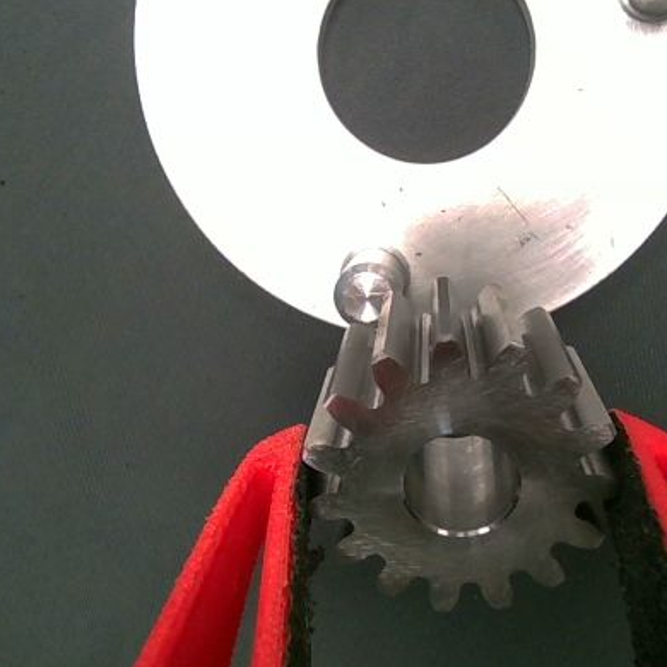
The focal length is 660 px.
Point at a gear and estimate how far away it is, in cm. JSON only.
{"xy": [460, 430], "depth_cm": 8.2}
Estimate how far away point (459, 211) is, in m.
0.161
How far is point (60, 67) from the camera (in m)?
0.163
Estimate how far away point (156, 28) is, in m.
0.156
